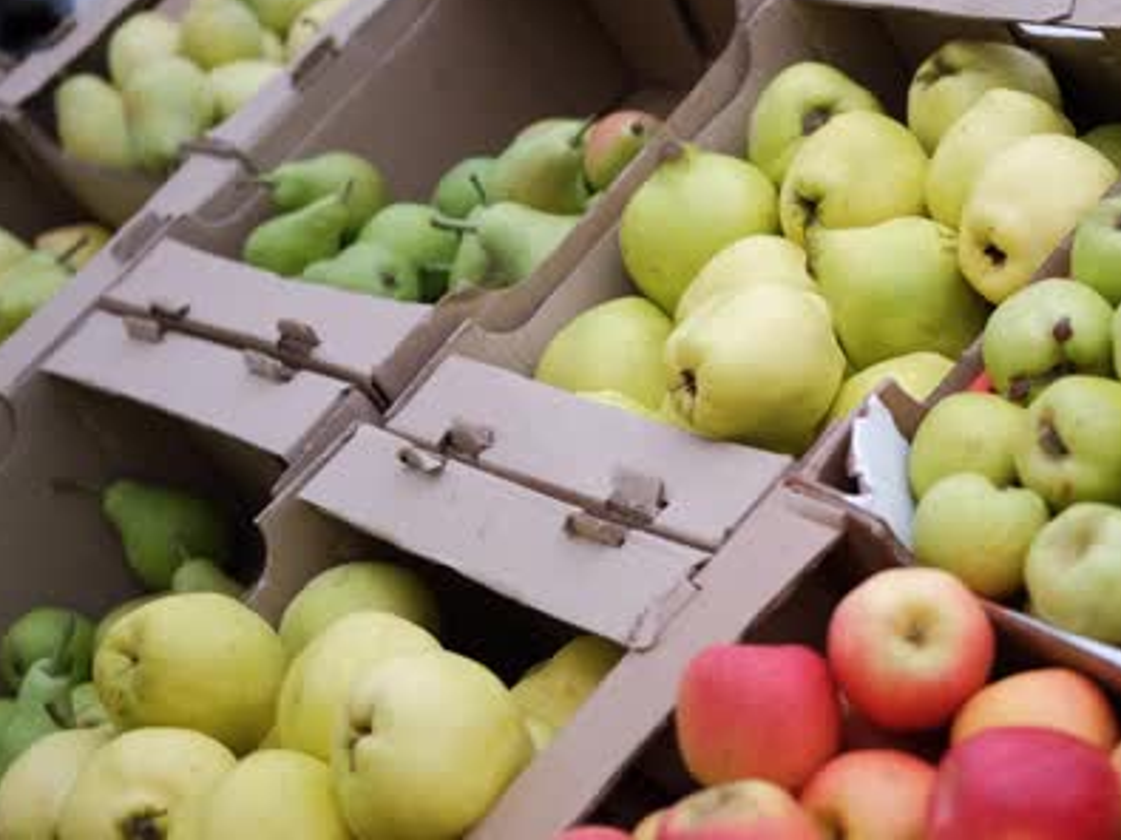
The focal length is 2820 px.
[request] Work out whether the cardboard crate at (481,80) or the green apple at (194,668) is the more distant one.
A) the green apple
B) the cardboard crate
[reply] B
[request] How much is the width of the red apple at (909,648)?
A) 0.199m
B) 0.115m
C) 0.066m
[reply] C
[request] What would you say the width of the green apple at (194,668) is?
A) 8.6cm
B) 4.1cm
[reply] A
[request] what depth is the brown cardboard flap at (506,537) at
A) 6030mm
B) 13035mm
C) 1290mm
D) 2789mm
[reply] C
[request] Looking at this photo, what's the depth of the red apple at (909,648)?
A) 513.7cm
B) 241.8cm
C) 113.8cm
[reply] C
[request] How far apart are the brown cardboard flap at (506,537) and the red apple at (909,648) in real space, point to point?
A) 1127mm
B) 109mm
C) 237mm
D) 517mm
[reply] C
